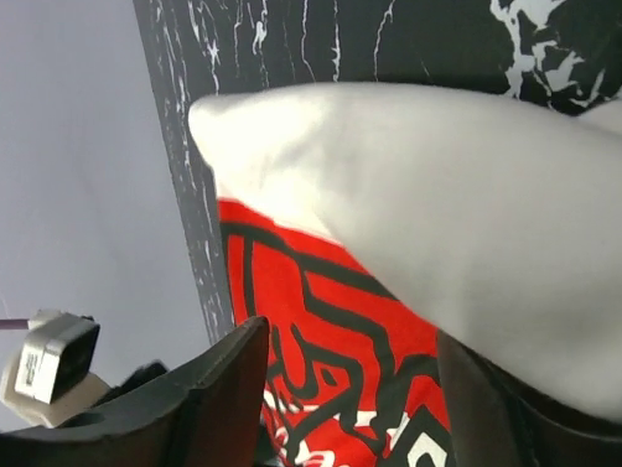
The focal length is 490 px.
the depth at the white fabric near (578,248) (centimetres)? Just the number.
9.1
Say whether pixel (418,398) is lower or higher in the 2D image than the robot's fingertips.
lower
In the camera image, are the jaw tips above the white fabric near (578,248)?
no
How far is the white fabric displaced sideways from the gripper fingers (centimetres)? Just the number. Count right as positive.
4.3
